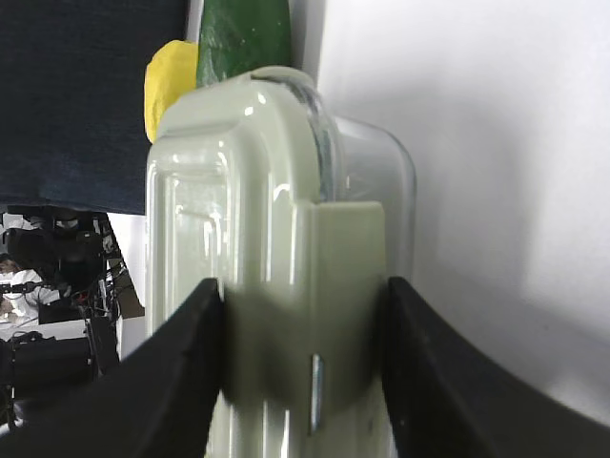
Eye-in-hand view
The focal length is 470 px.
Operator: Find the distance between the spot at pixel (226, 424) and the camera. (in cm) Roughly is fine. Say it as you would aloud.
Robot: Eleven centimetres
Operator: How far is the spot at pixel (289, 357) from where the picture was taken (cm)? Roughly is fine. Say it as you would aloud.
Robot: Nine centimetres
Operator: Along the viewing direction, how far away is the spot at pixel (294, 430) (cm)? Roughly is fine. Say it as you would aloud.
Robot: Nine centimetres
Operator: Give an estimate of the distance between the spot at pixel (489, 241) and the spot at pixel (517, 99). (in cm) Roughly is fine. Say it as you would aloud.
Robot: Four centimetres
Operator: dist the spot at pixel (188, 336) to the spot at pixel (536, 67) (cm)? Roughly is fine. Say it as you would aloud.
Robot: Ten centimetres
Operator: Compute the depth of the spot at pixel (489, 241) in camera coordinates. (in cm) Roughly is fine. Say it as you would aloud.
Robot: Twelve centimetres
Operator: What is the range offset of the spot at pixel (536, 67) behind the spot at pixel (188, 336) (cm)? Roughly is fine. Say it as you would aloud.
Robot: Two centimetres
